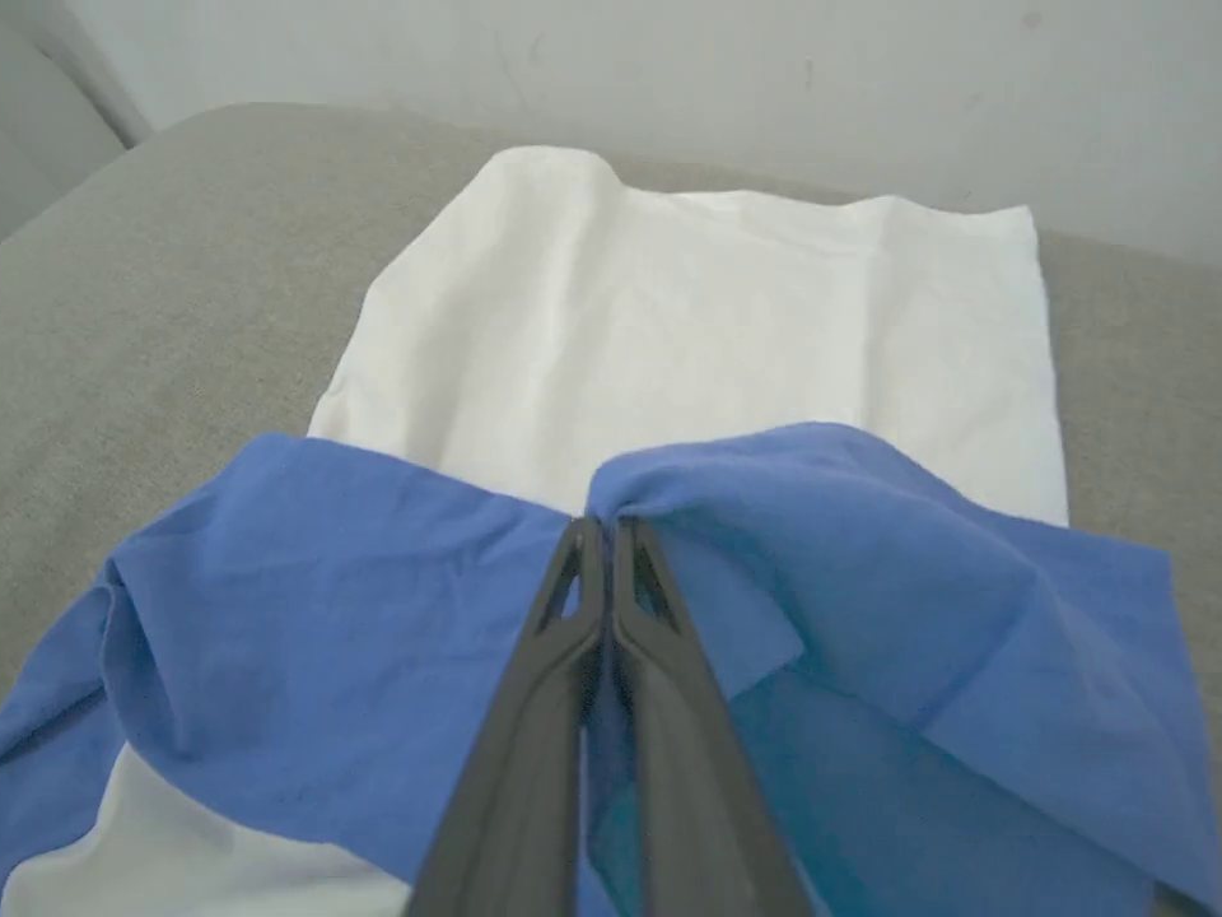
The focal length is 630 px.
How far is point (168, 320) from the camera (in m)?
0.325
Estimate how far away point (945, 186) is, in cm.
43.4
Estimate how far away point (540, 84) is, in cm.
53.8
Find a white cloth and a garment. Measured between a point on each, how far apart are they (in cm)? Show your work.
White cloth: at (603, 320), depth ≈ 27.9 cm
Garment: at (943, 641), depth ≈ 13.6 cm
Difference in the image plane ≈ 12.6 cm
Depth difference = 27.9 - 13.6 = 14.3 cm
Total distance = √(difference in the image plane² + depth difference²) = √(12.6² + 14.3²) = 19.1 cm
